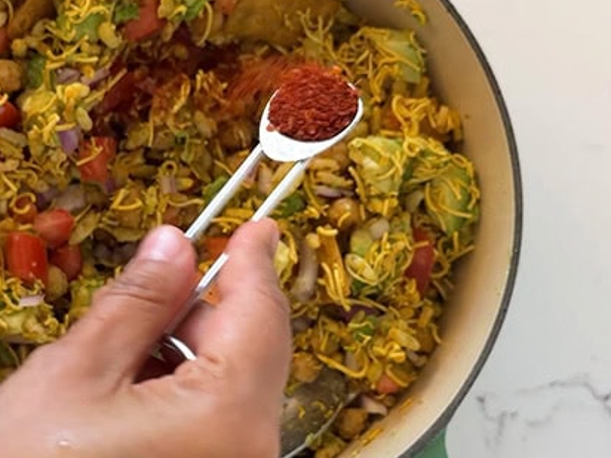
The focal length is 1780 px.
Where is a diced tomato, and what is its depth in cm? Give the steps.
Position in the image: (421, 260)
Edge pixels: (421, 294), (423, 230)
Apparent size = sqrt((423 - 421)^2 + (294 - 230)^2) = 64 px
Physical size: about 2.5 cm
Depth = focal length * physical size / apparent size = 1780 * 2.5 / 64 = 69.5 cm
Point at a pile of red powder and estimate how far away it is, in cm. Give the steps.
Position in the image: (313, 103)
Edge pixels: (269, 114), (358, 91)
Apparent size = sqrt((358 - 269)^2 + (114 - 91)^2) = 92 px
Physical size: about 3.4 cm
Depth = focal length * physical size / apparent size = 1780 * 3.4 / 92 = 65.8 cm
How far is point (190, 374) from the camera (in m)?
0.541
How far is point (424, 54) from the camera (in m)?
0.708
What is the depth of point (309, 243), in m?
0.697
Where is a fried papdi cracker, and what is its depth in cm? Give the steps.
Position in the image: (278, 11)
Edge pixels: (226, 21), (338, 2)
Apparent size = sqrt((338 - 226)^2 + (21 - 2)^2) = 114 px
Physical size: about 4.5 cm
Depth = focal length * physical size / apparent size = 1780 * 4.5 / 114 = 70.3 cm
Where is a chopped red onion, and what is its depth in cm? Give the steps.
Position in the image: (304, 273)
Edge pixels: (301, 301), (306, 240)
Apparent size = sqrt((306 - 301)^2 + (301 - 240)^2) = 61 px
Physical size: about 2.4 cm
Depth = focal length * physical size / apparent size = 1780 * 2.4 / 61 = 70.0 cm
